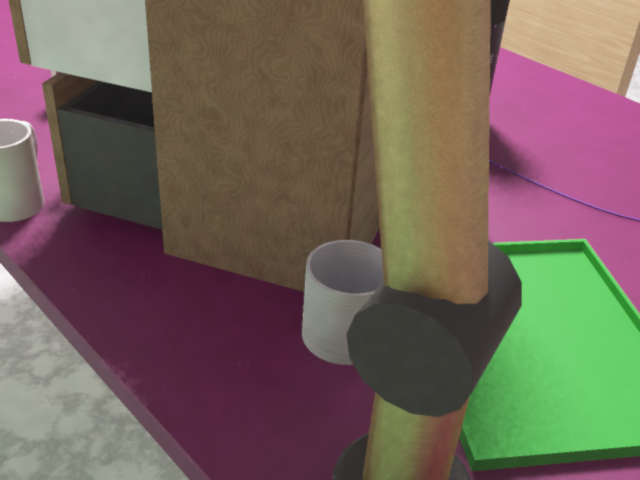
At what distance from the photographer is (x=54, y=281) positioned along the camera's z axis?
29.63 inches

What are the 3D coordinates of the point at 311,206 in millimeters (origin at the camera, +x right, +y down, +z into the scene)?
(-8, -31, 701)

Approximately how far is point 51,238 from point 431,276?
0.537 meters

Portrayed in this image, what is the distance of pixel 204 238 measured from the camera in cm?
76.9

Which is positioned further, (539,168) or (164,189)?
(539,168)

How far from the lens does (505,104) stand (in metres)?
1.147

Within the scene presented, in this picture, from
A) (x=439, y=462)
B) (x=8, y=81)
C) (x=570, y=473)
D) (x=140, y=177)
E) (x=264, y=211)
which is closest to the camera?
(x=439, y=462)

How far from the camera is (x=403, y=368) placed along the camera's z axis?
0.426 meters

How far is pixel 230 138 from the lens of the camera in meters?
0.689

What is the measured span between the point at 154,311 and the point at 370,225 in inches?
9.53

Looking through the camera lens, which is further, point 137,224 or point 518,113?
point 518,113

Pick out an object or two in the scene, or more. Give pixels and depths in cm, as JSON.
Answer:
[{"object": "tray", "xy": [559, 366], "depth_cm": 69.4}]

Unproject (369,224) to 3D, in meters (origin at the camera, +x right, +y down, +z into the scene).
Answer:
(0.052, -0.016, 0.796)

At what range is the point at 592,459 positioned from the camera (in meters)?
0.613

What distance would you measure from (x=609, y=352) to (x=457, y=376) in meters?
0.367

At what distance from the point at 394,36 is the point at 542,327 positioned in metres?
0.471

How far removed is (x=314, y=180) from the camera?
2.243 feet

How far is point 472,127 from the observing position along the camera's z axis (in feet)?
1.192
